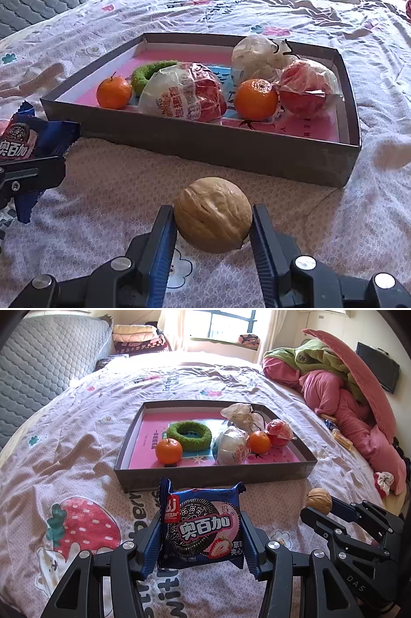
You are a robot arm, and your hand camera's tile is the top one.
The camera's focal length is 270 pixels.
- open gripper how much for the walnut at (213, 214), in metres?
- 0.031 m
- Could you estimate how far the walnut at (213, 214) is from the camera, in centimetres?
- 10.0 cm
